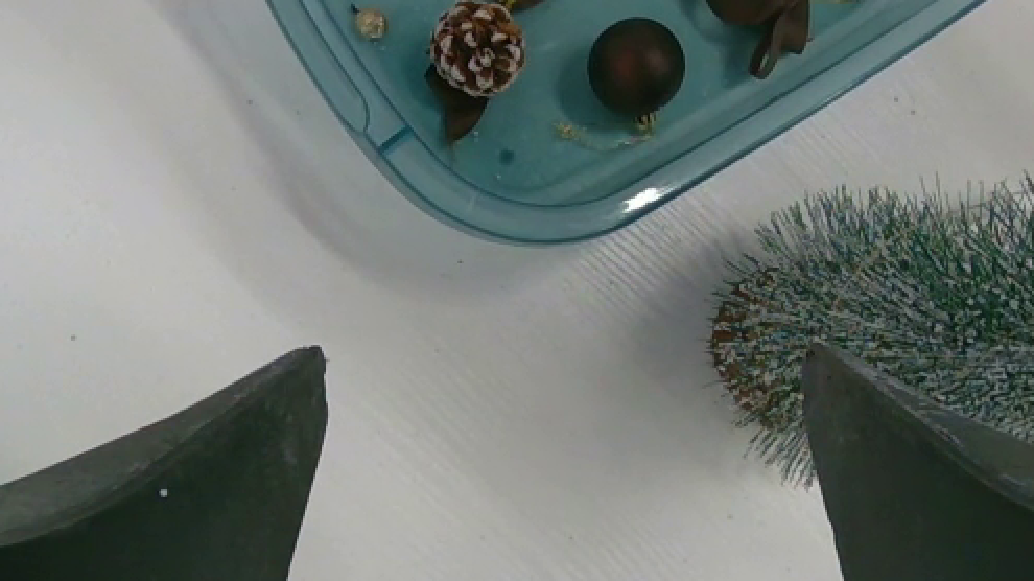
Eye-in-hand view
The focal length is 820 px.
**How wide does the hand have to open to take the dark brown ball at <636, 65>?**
Around 4.6 cm.

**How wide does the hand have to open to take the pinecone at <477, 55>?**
Around 4.3 cm.

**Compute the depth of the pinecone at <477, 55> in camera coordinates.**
Around 37.4 cm.

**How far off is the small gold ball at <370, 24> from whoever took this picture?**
Around 39.3 cm.

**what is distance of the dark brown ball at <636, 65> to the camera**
Around 38.5 cm.

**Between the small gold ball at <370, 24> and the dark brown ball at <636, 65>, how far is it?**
Around 13.0 cm.

